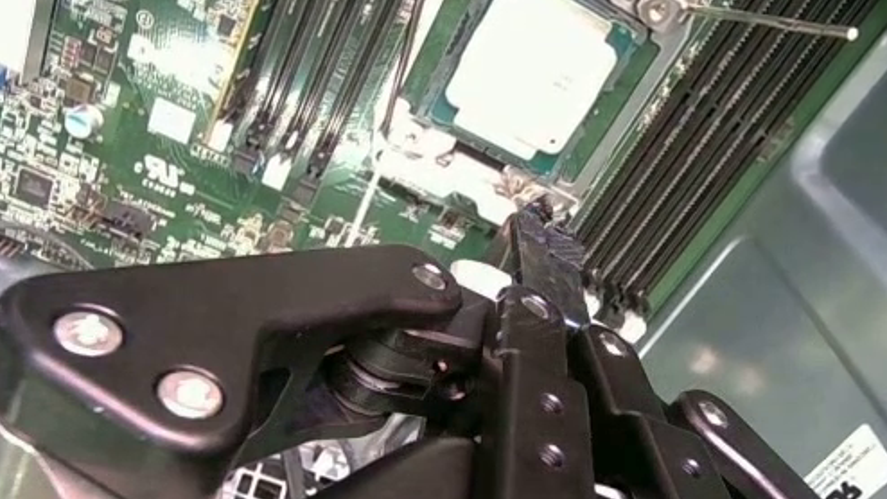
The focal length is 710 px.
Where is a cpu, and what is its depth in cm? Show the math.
Position in the image: (546, 72)
Opposite edges: (491, 142), (572, 0)
Size in the image = sqrt((572 - 491)^2 + (142 - 0)^2) = 163 px
Actual size: about 4.9 cm
Distance from the camera = focal length * actual size / size in the image = 710 * 4.9 / 163 = 21.3 cm
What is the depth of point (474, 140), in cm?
23.1
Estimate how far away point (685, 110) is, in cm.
22.8
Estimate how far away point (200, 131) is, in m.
0.233
